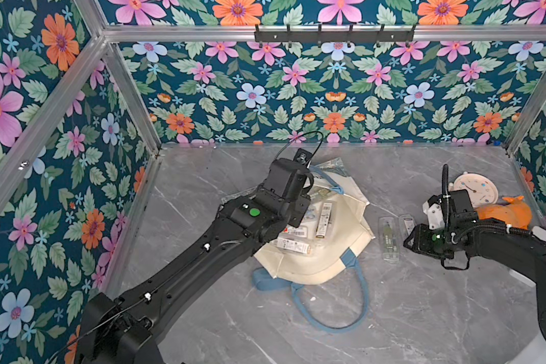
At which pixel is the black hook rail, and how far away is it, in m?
(289, 37), 0.940 m
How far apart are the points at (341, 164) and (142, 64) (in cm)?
62.1
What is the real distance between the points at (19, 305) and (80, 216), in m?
0.243
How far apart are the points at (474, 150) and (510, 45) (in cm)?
34.6
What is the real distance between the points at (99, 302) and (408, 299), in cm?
69.2
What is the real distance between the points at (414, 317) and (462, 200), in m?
0.310
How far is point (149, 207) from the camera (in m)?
1.102
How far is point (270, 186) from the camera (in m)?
0.612
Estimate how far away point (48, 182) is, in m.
0.805
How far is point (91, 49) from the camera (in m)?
0.907
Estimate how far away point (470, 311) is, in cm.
88.8
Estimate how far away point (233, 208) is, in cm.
57.2
